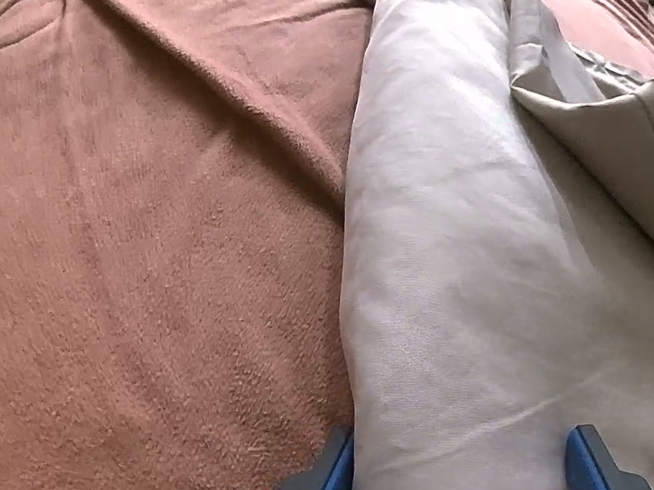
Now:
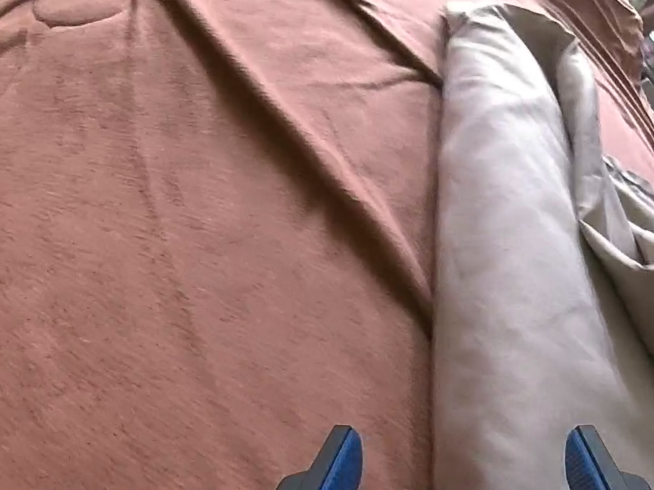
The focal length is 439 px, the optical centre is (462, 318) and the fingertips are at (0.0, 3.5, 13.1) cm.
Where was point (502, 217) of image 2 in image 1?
[399, 85]
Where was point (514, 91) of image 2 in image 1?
out of view
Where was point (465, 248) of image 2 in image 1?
[364, 124]
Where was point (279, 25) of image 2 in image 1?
out of view
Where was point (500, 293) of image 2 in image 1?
[388, 153]
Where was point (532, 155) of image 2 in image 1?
[449, 32]
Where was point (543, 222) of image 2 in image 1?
[451, 84]
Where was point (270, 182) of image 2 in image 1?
[179, 118]
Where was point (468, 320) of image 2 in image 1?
[358, 190]
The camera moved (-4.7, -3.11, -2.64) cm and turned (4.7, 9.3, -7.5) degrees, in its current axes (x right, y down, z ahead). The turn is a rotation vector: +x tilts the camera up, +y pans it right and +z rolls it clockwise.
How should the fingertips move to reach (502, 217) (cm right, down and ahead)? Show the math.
Match in image 1: (399, 85)
Lens distortion: noticeable, but triangulation still works here
Without the rotation = (399, 85) rotated by (-4.7, -9.3, 7.5) degrees = (357, 112)
Shift in x = 357 - 502 = -145 px
Pixels from centre = 357 - 462 = -105 px
Depth = (focal length * move right - pixels from centre * move ahead) / shift = (439 * (-4.7) - (-105) * (-2.64)) / (-145) = (-2063.3 - 277.2) / (-145) = -2340.5 / (-145) = 16.1 cm
Right of the camera = (x - centre x) * depth / focal length = (502 - 462) * 16.1 / 439 = 1.5 cm
Down from the camera = (y - centre y) * depth / focal length = (217 - 318) * 16.1 / 439 = -3.7 cm
From the fingertips = (right, down, depth) - fingertips = (1.5, -3.7, 16.1) - (0.0, 3.5, 13.1) = (1.5, -7.2, 3.0) cm
If I closed now, would that point be between the fingertips? no
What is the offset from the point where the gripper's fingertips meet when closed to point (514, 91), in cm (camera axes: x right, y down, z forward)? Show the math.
Match in image 1: out of view, so can't triangulate
Estimated depth: about 20.1 cm
Right of the camera: about 2.6 cm
Down from the camera: about -11.5 cm
From the fingertips = (right, down, depth) - fingertips = (2.6, -11.5, 20.1) - (0.0, 3.5, 13.1) = (2.6, -15.0, 7.0) cm
If I closed now, would that point be between the fingertips? no
